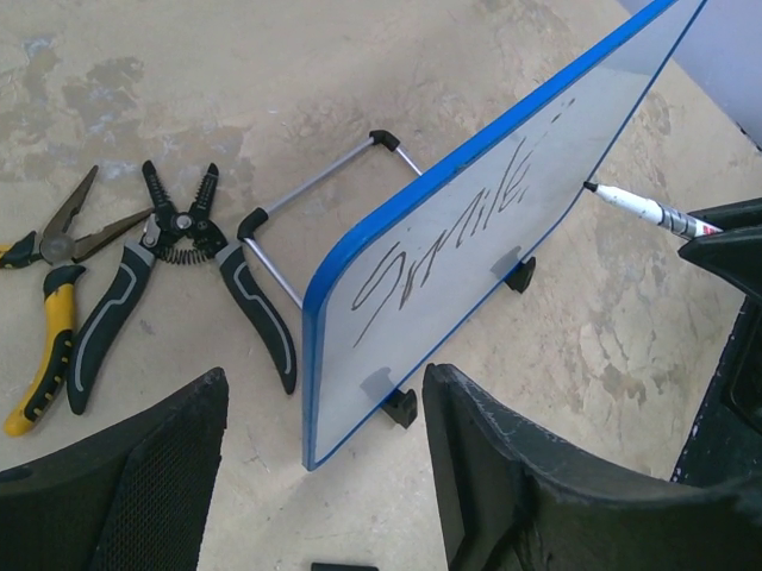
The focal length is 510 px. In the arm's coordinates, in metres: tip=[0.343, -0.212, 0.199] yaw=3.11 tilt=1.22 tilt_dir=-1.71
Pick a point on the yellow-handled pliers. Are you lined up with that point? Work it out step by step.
Yellow-handled pliers: pixel (54, 246)
Where the gripper would land, going straight down: (308, 392)
Gap right in the picture ~ -0.125 m
Gap up in the picture ~ 0.099 m
Picture right, in the arm's axes = (cos(yaw), sin(yaw)) = (cos(3.11), sin(3.11)) = (-1.000, 0.032)
Picture up, in the arm's axes = (-sin(yaw), cos(yaw)) = (-0.032, -1.000)
Move = gap right * picture right + gap up * picture up = -0.125 * (-1.000, 0.032) + 0.099 * (-0.032, -1.000) = (0.122, -0.103) m
Goal = tip + move = (0.343, -0.212) + (0.122, -0.103) = (0.465, -0.315) m
Length of the move = sqrt(0.122**2 + (-0.103)**2) = 0.160 m
Lined up (within 0.02 m)? 0.160 >= 0.02, so no
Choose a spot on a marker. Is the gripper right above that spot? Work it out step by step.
Marker: pixel (688, 226)
Where the gripper would land, going straight down: (308, 392)
Gap right in the picture ~ 0.180 m
Gap up in the picture ~ 0.087 m
Picture right, in the arm's axes = (cos(yaw), sin(yaw)) = (cos(3.11), sin(3.11)) = (-1.000, 0.032)
Picture up, in the arm's axes = (-sin(yaw), cos(yaw)) = (-0.032, -1.000)
Move = gap right * picture right + gap up * picture up = 0.180 * (-1.000, 0.032) + 0.087 * (-0.032, -1.000) = (-0.183, -0.081) m
Goal = tip + move = (0.343, -0.212) + (-0.183, -0.081) = (0.160, -0.293) m
Length of the move = sqrt((-0.183)**2 + (-0.081)**2) = 0.200 m
Lined up (within 0.02 m)? 0.200 >= 0.02, so no
